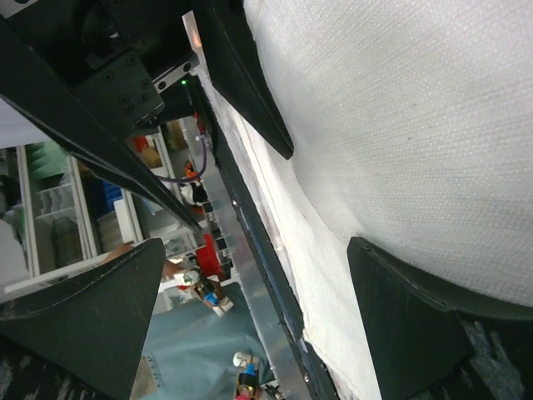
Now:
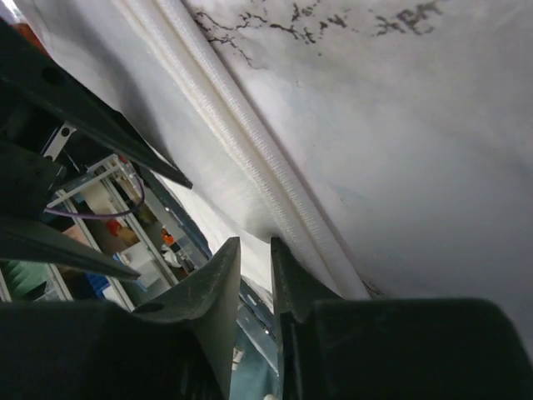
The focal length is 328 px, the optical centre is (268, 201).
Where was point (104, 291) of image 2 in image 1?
[115, 202]
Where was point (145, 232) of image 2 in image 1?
[169, 158]
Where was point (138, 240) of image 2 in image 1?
[161, 164]
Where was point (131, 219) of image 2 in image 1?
[159, 140]
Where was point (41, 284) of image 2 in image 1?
[58, 174]
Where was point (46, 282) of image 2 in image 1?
[63, 175]
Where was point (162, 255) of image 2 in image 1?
[180, 188]
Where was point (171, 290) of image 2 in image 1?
on the gripper
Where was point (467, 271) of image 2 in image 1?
out of view
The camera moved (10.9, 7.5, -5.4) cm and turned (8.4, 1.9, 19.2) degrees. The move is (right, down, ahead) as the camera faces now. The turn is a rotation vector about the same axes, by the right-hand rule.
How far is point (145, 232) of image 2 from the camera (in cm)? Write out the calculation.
Same point in image 1: (169, 158)
Lens distortion: small
Without the rotation = (169, 158) rotated by (-8.4, -1.9, -19.2) degrees = (157, 242)
Disparity in x = 157 - 145 = 12 px
Pixels from centre = 157 - 268 = -111 px
Depth = (focal length * move right - pixels from centre * move ahead) / disparity = (328 * 10.9 - (-111) * (-5.4)) / 12 = (3575.2 - 599.4) / 12 = 2975.8 / 12 = 248.0 cm
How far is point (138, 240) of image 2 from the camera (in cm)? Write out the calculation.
Same point in image 1: (161, 164)
Lens distortion: small
Without the rotation = (161, 164) rotated by (-8.4, -1.9, -19.2) degrees = (150, 251)
Disparity in x = 150 - 138 = 12 px
Pixels from centre = 150 - 268 = -118 px
Depth = (focal length * move right - pixels from centre * move ahead) / disparity = (328 * 10.9 - (-118) * (-5.4)) / 12 = (3575.2 - 637.2) / 12 = 2938 / 12 = 244.8 cm
